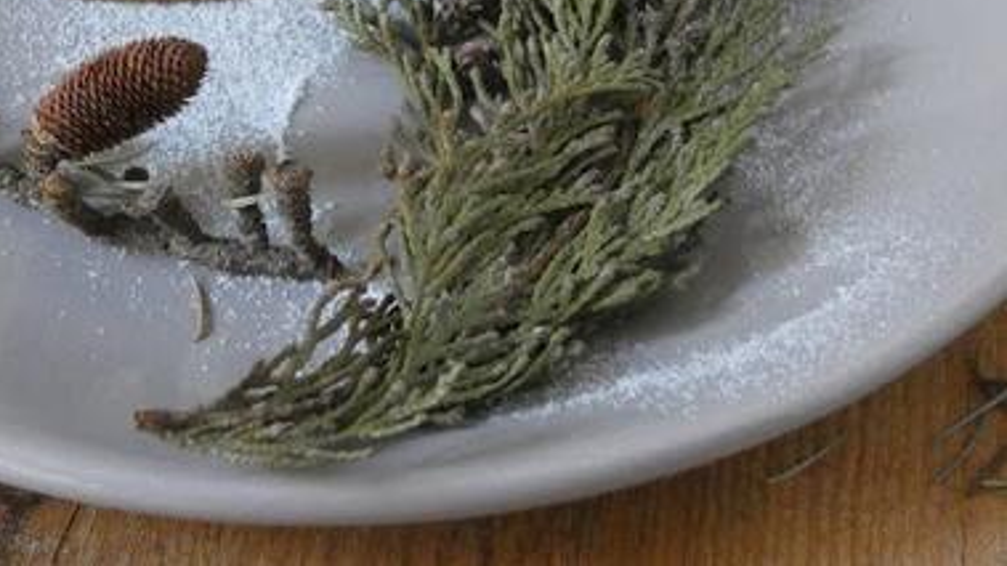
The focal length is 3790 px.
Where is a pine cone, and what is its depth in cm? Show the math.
Position in the image: (118, 94)
Edge pixels: (33, 136), (203, 51)
Size in the image = √((203 − 33)² + (136 − 51)²) = 190 px
Real size ≈ 2.3 cm
Distance = focal length × real size ÷ size in the image = 3790 × 2.3 ÷ 190 = 45.9 cm
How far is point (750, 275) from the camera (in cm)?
44.1
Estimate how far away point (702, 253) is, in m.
0.445
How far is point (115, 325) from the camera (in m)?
0.444
